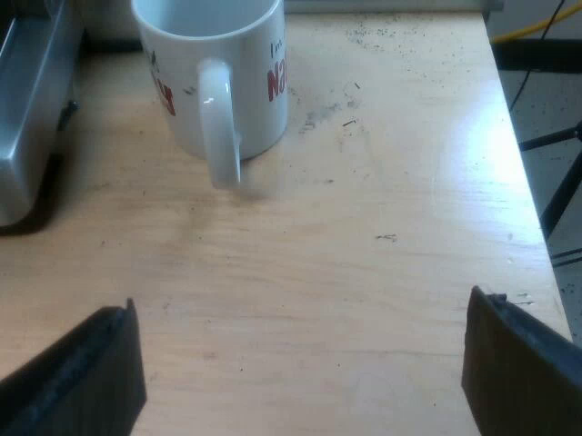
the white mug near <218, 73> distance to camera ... 28.3 centimeters
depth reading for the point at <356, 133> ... 36.9 centimeters
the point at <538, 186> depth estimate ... 130.1 centimeters
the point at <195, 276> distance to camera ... 31.0 centimeters
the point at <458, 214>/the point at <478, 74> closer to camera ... the point at <458, 214>
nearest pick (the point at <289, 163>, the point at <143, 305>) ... the point at <143, 305>
